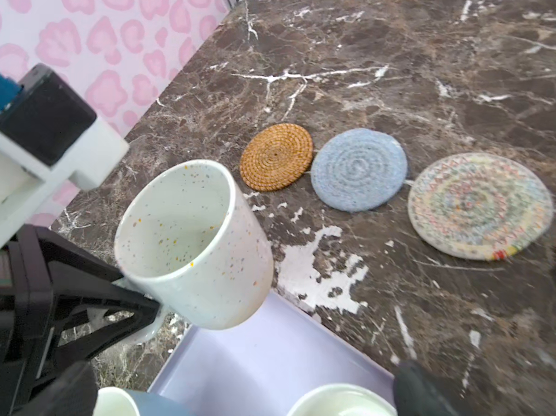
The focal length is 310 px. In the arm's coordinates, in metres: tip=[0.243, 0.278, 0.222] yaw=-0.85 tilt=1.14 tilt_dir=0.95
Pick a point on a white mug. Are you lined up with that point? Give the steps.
White mug: at (188, 210)
Going straight down, the gripper lands at: (355, 413)
Gap right in the picture ≈ -0.080 m
Gap up in the picture ≈ 0.125 m
Picture right, in the arm's axes = (cos(yaw), sin(yaw)) = (cos(-0.85), sin(-0.85)) = (0.660, -0.751)
Picture up, in the arm's axes = (-sin(yaw), cos(yaw)) = (0.751, 0.660)
Move = gap right × picture right + gap up × picture up = -0.080 × (0.660, -0.751) + 0.125 × (0.751, 0.660) = (0.041, 0.143) m
Goal = tip + move = (0.243, 0.278) + (0.041, 0.143) = (0.284, 0.421) m
Distance to move = √(0.041² + 0.143²) = 0.149 m
Lined up (within 0.02 m)? 0.149 ≥ 0.02, so no
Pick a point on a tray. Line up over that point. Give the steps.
Tray: at (240, 372)
Going straight down, the gripper lands at: (355, 413)
Gap right in the picture ≈ -0.103 m
Gap up in the picture ≈ 0.034 m
Picture right, in the arm's axes = (cos(yaw), sin(yaw)) = (cos(-0.85), sin(-0.85)) = (0.660, -0.751)
Picture up, in the arm's axes = (-sin(yaw), cos(yaw)) = (0.751, 0.660)
Move = gap right × picture right + gap up × picture up = -0.103 × (0.660, -0.751) + 0.034 × (0.751, 0.660) = (-0.042, 0.100) m
Goal = tip + move = (0.243, 0.278) + (-0.042, 0.100) = (0.201, 0.378) m
Distance to move = √((-0.042)² + 0.100²) = 0.108 m
Lined up before moving (within 0.02 m)? 0.108 ≥ 0.02, so no
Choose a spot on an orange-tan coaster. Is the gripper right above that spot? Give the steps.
Orange-tan coaster: at (277, 156)
Going straight down, the gripper lands at: (355, 413)
Gap right in the picture ≈ -0.043 m
Gap up in the picture ≈ 0.276 m
Picture right, in the arm's axes = (cos(yaw), sin(yaw)) = (cos(-0.85), sin(-0.85)) = (0.660, -0.751)
Picture up, in the arm's axes = (-sin(yaw), cos(yaw)) = (0.751, 0.660)
Move = gap right × picture right + gap up × picture up = -0.043 × (0.660, -0.751) + 0.276 × (0.751, 0.660) = (0.179, 0.214) m
Goal = tip + move = (0.243, 0.278) + (0.179, 0.214) = (0.422, 0.492) m
Distance to move = √(0.179² + 0.214²) = 0.279 m
Lined up (within 0.02 m)? 0.279 ≥ 0.02, so no
